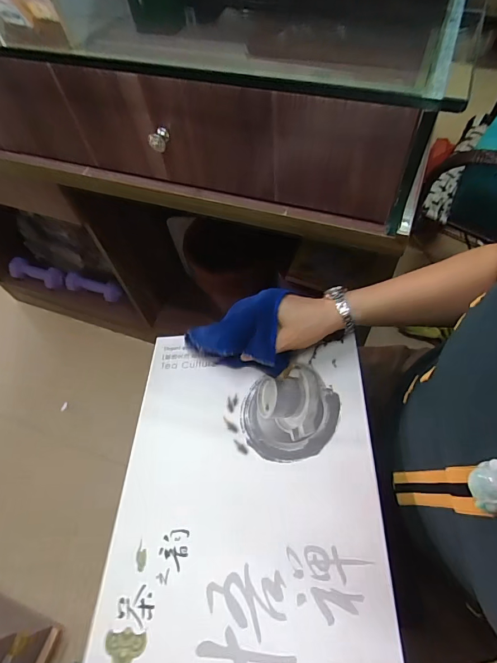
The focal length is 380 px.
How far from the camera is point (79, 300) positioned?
46.36 inches

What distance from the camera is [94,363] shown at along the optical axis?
1279 millimetres

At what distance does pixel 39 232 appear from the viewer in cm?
115.9

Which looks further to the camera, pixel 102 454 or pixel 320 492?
pixel 102 454

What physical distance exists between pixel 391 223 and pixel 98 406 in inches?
40.79

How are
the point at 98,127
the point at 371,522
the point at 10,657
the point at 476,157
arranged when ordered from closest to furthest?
the point at 371,522, the point at 98,127, the point at 476,157, the point at 10,657

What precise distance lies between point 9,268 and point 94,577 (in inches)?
36.89

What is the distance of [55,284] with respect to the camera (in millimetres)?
1205

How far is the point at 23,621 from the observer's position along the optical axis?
825 mm

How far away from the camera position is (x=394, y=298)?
43.1 cm

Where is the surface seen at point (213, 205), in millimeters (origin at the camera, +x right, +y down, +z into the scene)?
(-49, -173, 527)

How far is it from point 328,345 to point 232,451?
0.176 metres

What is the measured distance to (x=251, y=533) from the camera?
0.376 m

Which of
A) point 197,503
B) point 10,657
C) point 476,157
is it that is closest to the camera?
point 197,503

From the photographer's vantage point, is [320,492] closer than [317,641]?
No

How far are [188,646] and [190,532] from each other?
90 mm

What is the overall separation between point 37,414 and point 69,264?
0.474 m

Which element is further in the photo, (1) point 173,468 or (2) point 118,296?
(2) point 118,296

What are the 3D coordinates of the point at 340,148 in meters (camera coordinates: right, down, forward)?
(0.097, -0.191, 0.399)

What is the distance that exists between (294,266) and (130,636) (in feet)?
2.026

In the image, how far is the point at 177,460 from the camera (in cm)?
43.1

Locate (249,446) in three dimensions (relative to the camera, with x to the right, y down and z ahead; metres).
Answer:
(0.001, 0.130, 0.431)

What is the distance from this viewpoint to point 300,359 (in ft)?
1.575
